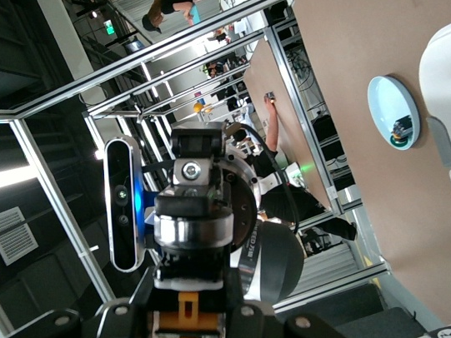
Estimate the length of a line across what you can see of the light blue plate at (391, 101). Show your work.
Physical size ≈ 17.6 cm
Edge pixels: (381, 76), (408, 148)
Size in pixels = √((408 − 381)² + (148 − 76)²) = 77 px
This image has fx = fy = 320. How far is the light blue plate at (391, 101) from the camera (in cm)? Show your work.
Depth = focal length × physical size ÷ size in pixels = 320 × 17.6 ÷ 77 = 73.1 cm
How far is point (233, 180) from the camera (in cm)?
21.2
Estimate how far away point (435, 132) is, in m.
0.37
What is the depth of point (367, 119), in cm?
94.7
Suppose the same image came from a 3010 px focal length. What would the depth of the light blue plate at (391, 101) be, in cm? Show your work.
Depth = focal length × physical size ÷ size in pixels = 3010 × 17.6 ÷ 77 = 688.0 cm
